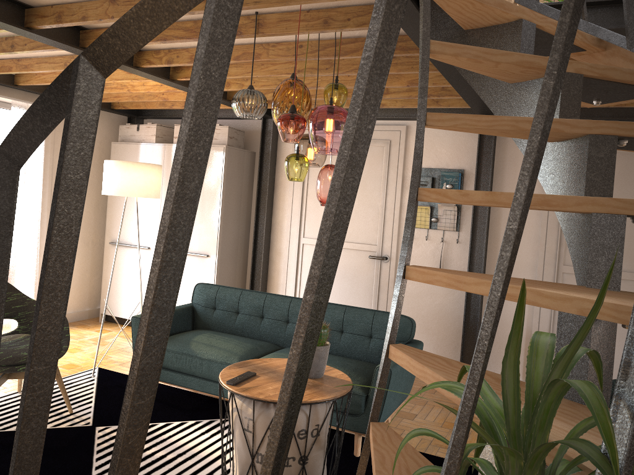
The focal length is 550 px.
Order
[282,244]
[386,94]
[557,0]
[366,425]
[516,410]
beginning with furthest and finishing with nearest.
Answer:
1. [282,244]
2. [557,0]
3. [386,94]
4. [366,425]
5. [516,410]

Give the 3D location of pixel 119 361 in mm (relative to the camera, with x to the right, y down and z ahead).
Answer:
(-1710, 1279, 4758)

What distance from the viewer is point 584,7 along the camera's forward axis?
2.27 m

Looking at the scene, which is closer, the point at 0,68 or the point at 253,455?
the point at 253,455

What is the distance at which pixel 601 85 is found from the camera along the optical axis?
189 cm

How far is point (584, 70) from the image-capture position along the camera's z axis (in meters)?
1.79

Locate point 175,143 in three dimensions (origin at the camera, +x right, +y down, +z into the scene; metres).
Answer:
(-1.47, -0.74, 5.72)

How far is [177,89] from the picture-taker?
4.76 meters

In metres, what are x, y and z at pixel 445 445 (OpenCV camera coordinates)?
(0.83, 1.50, 3.54)

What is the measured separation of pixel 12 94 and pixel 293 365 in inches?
213

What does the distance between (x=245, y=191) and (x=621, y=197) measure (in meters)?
3.50

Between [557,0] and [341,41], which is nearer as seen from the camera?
[341,41]

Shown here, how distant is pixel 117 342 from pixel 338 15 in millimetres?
3981

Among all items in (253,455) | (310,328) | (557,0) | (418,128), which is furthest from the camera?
(557,0)

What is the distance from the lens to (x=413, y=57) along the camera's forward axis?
3.48m

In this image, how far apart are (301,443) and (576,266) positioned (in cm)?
151

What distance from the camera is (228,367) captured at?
2.87 meters

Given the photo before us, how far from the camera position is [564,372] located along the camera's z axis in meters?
0.81

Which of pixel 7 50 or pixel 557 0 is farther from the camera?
pixel 557 0

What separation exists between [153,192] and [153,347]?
12.9ft

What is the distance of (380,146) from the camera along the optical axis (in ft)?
17.5

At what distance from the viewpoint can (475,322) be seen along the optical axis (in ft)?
15.9

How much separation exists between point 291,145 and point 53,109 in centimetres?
500
